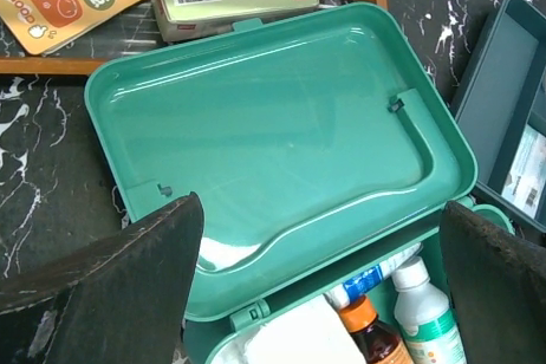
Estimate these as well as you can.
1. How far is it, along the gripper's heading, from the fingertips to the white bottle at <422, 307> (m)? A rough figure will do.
0.06 m
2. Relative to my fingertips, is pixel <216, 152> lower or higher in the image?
higher
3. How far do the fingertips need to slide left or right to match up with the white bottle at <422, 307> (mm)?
79 mm right
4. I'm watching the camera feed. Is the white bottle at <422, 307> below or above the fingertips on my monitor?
below
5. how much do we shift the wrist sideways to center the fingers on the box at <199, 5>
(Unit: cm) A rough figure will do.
8 cm left
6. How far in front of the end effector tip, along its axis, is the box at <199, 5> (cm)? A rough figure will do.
20 cm
